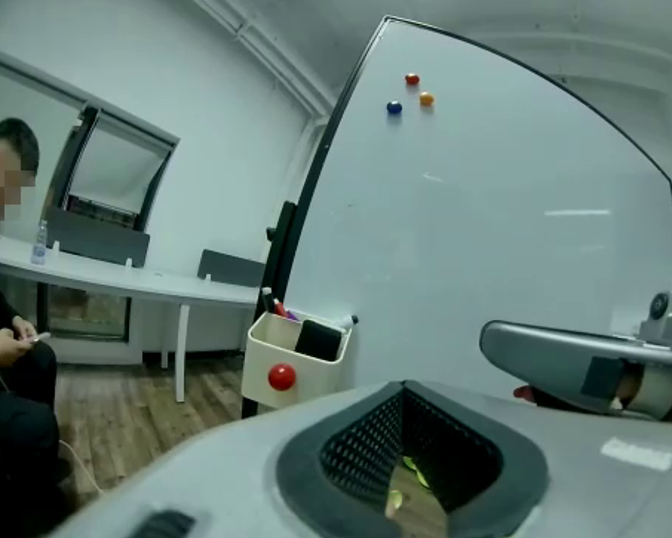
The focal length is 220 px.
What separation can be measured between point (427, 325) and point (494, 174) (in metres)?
0.305

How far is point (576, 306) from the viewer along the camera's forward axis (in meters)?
0.281

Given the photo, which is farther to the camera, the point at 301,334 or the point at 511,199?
the point at 511,199

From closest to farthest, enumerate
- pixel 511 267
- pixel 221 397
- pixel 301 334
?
pixel 301 334 → pixel 511 267 → pixel 221 397

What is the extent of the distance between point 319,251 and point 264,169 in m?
2.149

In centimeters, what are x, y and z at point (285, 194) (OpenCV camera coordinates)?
(-54.6, -77.4, 235.7)

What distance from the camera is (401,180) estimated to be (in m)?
0.350

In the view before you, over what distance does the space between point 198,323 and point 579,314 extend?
7.958 feet

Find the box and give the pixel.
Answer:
(272, 343)

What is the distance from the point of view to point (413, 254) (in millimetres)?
337

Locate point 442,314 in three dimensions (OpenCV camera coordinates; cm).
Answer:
(16.8, 7.5, 32.4)

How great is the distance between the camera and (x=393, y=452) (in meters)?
0.083

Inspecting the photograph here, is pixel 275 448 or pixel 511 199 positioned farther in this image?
pixel 511 199

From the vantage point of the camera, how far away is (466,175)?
0.332 m

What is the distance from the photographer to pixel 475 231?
324 millimetres

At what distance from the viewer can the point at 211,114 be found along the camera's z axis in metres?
1.648

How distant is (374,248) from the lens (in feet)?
1.142

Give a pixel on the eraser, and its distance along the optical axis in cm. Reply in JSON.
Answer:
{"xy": [319, 337], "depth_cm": 26.7}

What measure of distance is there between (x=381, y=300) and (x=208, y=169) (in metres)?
2.051
